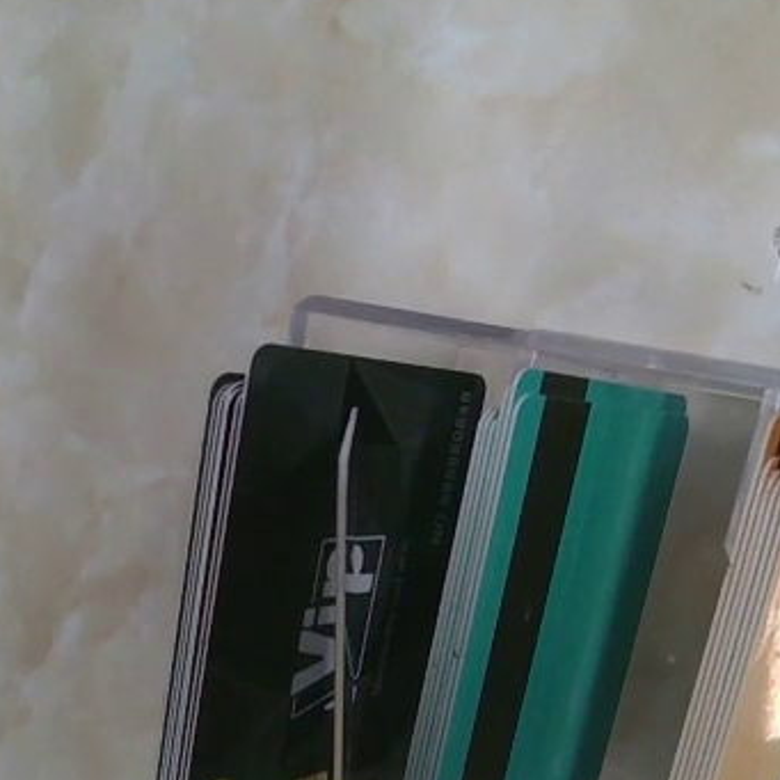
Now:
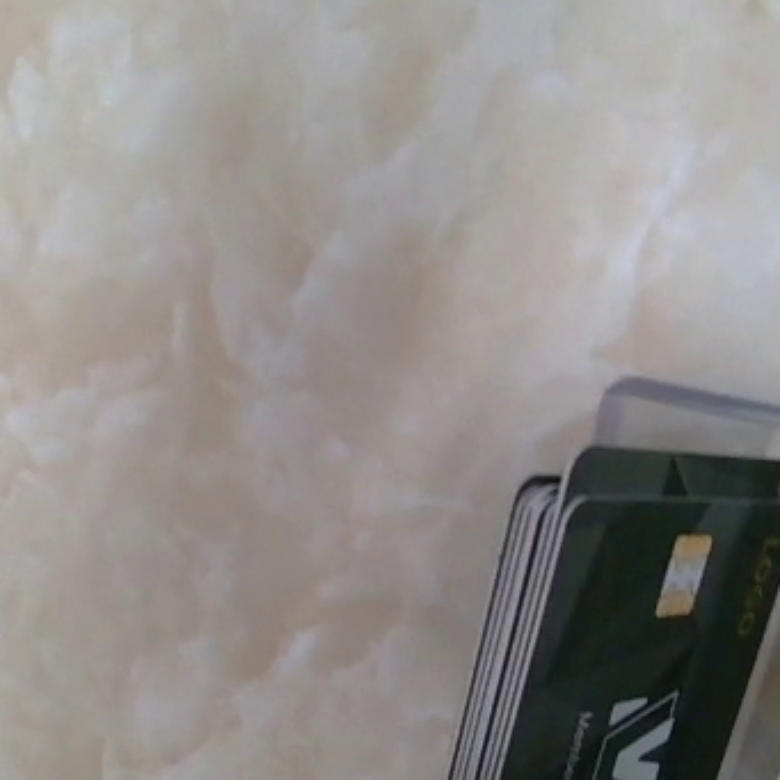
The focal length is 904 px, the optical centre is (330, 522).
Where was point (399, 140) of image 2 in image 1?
[85, 165]
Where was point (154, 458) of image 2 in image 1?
out of view
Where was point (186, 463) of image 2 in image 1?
out of view
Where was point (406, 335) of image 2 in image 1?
[116, 331]
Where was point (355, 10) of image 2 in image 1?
[33, 58]
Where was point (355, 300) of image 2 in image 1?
[70, 308]
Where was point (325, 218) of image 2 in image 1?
[35, 240]
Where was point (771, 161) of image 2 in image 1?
[370, 146]
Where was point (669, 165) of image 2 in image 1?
[296, 159]
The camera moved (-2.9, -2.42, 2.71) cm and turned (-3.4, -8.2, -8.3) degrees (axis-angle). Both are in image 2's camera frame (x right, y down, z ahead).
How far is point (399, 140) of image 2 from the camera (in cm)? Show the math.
Same point in image 1: (85, 165)
Lens distortion: small
Without the rotation = (85, 165) rotated by (3.4, 8.2, 8.3) degrees = (272, 88)
Parallax in x = 272 - 399 = -127 px
Pixels from centre = 272 - 330 = -58 px
Depth = (focal length · move right - pixels from centre · move ahead) / parallax = (904 · (-2.9) - (-58) · 2.71) / (-127) = (-2621.6 - (-157.18)) / (-127) = -2464.42 / (-127) = 19.4 cm
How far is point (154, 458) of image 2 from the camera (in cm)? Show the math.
Same point in image 1: out of view, so can't triangulate
Estimated depth ≈ 23.8 cm
